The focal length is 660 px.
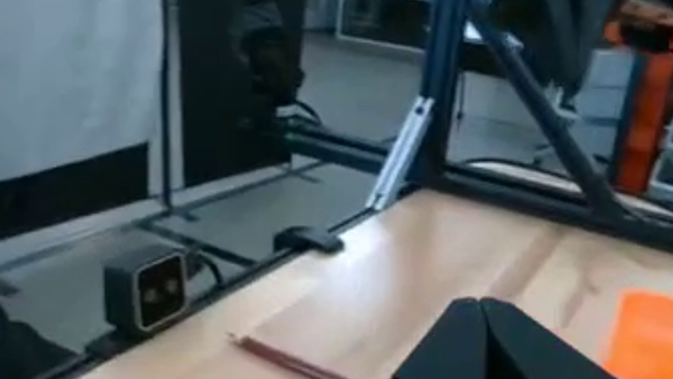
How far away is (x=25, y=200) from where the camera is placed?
2.315 m

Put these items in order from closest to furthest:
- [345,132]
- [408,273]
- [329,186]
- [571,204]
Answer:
[408,273], [571,204], [345,132], [329,186]

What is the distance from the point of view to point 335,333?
459 millimetres

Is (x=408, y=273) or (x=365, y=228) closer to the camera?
(x=408, y=273)

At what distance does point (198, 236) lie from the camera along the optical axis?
2626 millimetres

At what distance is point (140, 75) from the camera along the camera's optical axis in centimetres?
261.5

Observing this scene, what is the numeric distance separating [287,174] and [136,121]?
3.159 feet

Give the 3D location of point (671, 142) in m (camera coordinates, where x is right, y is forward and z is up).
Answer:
(1.223, 2.253, 0.174)

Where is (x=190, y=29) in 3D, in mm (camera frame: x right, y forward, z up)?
(-580, 2752, 647)

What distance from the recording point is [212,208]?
291.6 cm

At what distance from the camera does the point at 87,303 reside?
82.27 inches

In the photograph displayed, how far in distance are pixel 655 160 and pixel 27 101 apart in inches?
86.15

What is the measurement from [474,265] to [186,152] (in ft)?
8.096

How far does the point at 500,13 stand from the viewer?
0.354 meters

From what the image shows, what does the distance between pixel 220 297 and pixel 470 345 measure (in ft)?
1.406

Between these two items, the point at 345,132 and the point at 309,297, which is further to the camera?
the point at 345,132

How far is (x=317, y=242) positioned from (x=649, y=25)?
0.334m

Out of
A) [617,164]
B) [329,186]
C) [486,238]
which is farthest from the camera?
[329,186]

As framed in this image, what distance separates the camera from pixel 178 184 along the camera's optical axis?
9.704 feet

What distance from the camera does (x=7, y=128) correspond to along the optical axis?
219.0 centimetres

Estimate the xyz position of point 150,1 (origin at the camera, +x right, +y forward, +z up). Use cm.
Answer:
(-68.7, 256.1, 70.4)

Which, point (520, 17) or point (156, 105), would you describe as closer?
point (520, 17)

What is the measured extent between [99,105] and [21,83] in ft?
1.057
